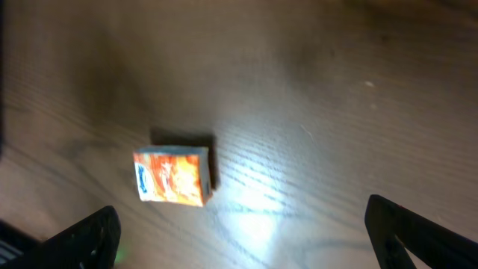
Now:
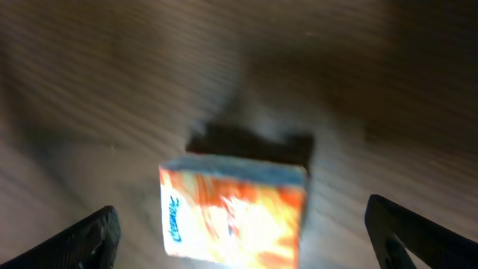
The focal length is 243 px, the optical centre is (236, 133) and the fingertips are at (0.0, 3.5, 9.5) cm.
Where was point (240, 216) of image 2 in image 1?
[171, 173]
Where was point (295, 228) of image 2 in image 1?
[197, 176]
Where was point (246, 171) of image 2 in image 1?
[176, 151]
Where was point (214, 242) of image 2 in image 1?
[161, 189]
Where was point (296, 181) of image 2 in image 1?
[196, 153]
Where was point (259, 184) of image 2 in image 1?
[178, 155]
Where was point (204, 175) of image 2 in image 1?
[154, 154]
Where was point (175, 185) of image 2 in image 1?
[140, 161]
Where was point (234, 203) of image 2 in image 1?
[167, 166]
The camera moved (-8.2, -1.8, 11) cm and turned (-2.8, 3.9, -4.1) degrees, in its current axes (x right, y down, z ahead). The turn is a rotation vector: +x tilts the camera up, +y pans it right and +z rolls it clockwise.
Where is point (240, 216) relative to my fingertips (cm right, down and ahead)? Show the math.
In image 1: (171, 173)
Lens distortion: small
With the camera's turn undone = (171, 173) rotated by (2.8, -3.9, 4.1) degrees = (151, 156)
Disparity in x = 151 − 240 = -89 px
Pixels from centre = 151 − 236 = -85 px
Depth = (focal length × move right − pixels from centre × move ahead) / disparity = (243 × (-8.2) − (-85) × 11) / (-89) = (-1992.6 − (-935)) / (-89) = -1057.6 / (-89) = 11.9 cm
Right of the camera = (x − centre x) × depth / focal length = (240 − 236) × 11.9 / 243 = 0.2 cm
Down from the camera = (y − centre y) × depth / focal length = (216 − 133) × 11.9 / 243 = 4.1 cm
From the fingertips = (right, down, depth) − fingertips = (0.2, 4.1, 11.9) − (0.0, 3.5, 9.5) = (0.2, 0.6, 2.4) cm
Would the fingertips close on that exact spot? no
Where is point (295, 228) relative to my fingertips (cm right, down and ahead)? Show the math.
In image 1: (197, 176)
Lens distortion: small
With the camera's turn undone = (197, 176) rotated by (2.8, -3.9, 4.1) degrees = (178, 161)
Disparity in x = 178 − 295 = -117 px
Pixels from centre = 178 − 236 = -58 px
Depth = (focal length × move right − pixels from centre × move ahead) / disparity = (243 × (-8.2) − (-58) × 11) / (-117) = (-1992.6 − (-638)) / (-117) = -1354.6 / (-117) = 11.6 cm
Right of the camera = (x − centre x) × depth / focal length = (295 − 236) × 11.6 / 243 = 2.8 cm
Down from the camera = (y − centre y) × depth / focal length = (228 − 133) × 11.6 / 243 = 4.5 cm
From the fingertips = (right, down, depth) − fingertips = (2.8, 4.5, 11.6) − (0.0, 3.5, 9.5) = (2.8, 1.0, 2.1) cm
Would the fingertips close on that exact spot? maybe
